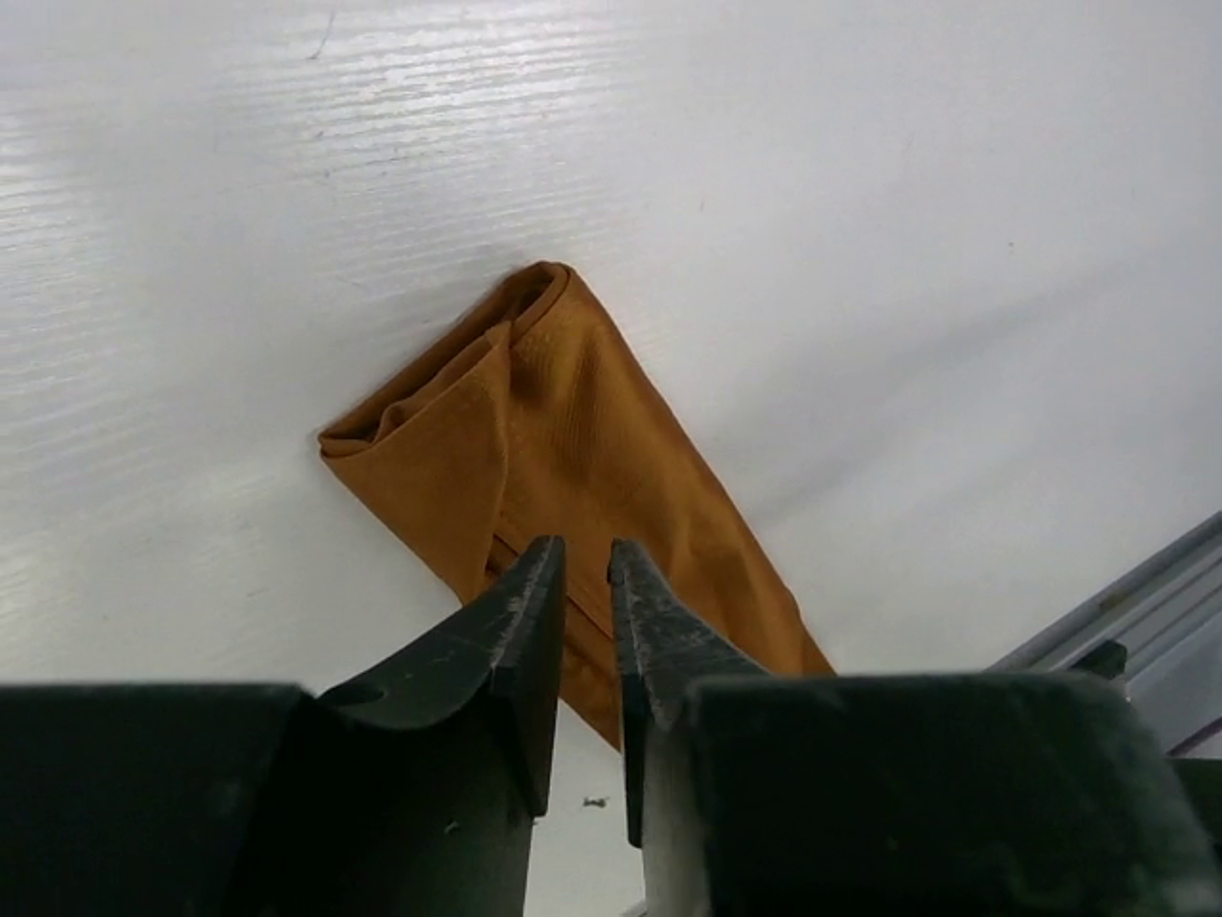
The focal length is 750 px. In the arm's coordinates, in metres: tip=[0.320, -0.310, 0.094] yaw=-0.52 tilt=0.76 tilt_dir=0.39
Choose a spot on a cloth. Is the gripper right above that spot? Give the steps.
Cloth: at (527, 428)
Spot straight below the gripper: (480, 471)
Gap right in the picture ≈ 0.019 m
Gap up in the picture ≈ 0.006 m
Picture right, in the arm's axes = (cos(yaw), sin(yaw)) = (cos(-0.52), sin(-0.52)) = (0.868, -0.497)
Picture up, in the arm's axes = (-sin(yaw), cos(yaw)) = (0.497, 0.868)
Move = gap right × picture right + gap up × picture up = 0.019 × (0.868, -0.497) + 0.006 × (0.497, 0.868) = (0.019, -0.004) m
New position = tip + move = (0.320, -0.310) + (0.019, -0.004) = (0.339, -0.314) m
Length of the move = √(0.019² + (-0.004)²) = 0.019 m
Lined up (within 0.02 m)? 0.019 < 0.02, so yes
